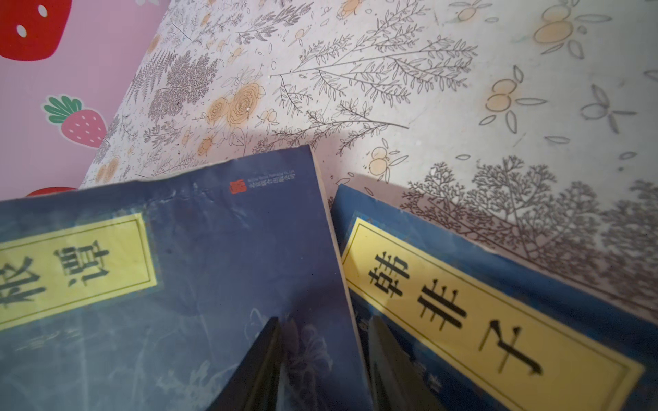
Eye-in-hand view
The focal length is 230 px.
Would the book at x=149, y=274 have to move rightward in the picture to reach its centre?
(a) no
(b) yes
b
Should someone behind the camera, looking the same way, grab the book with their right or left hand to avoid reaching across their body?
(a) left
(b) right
a
